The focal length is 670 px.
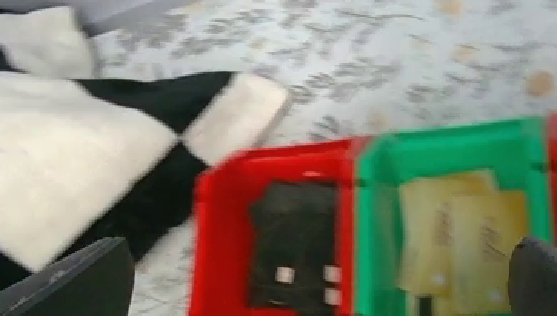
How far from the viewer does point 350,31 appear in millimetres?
585

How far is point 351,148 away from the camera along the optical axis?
47.7 cm

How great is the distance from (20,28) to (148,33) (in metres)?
0.119

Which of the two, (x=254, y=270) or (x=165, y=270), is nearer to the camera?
(x=254, y=270)

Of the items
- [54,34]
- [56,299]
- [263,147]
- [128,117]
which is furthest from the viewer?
[54,34]

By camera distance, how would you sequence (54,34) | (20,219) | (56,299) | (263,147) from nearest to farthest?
(56,299), (20,219), (263,147), (54,34)

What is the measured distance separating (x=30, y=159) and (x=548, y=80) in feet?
1.284

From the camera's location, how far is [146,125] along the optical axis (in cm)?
53.8

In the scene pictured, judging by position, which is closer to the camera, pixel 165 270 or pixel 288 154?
pixel 288 154

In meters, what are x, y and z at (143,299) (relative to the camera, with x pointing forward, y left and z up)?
(0.569, 0.113, -0.120)

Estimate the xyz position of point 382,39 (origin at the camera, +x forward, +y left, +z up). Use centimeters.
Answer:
(56.8, -9.0, 10.1)

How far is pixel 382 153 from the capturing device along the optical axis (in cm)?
47.1

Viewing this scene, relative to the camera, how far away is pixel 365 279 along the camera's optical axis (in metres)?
0.413

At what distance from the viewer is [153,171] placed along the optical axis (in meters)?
0.530

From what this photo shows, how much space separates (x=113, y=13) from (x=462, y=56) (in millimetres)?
373

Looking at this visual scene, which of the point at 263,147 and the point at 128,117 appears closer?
the point at 128,117

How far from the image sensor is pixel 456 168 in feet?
1.589

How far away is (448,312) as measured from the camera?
0.452 metres

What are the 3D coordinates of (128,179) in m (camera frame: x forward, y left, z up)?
(0.521, 0.115, -0.017)

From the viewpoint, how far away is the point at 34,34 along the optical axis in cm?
65.9

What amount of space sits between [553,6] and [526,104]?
8.6cm

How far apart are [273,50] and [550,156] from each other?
290 mm

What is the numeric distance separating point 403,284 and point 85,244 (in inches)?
9.54
